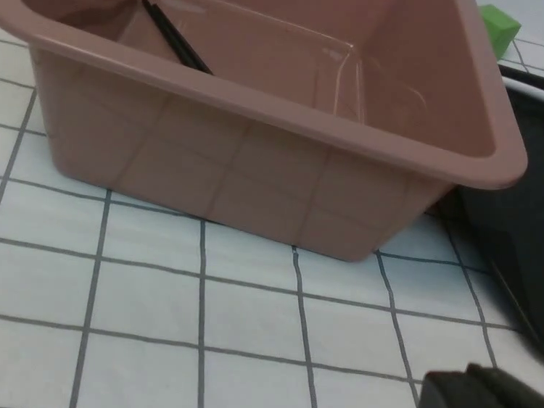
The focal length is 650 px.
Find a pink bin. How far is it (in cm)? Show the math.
Position in the image: (264, 169)
Endpoints: (45, 124), (517, 124)
Apparent size = 517 - 45 = 472 px
Real size ≈ 20.8 cm
Depth = focal length * real size / apparent size = 650 * 20.8 / 472 = 28.6 cm
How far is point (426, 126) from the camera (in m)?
0.348
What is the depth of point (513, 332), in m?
0.329
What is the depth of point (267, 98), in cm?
25.2
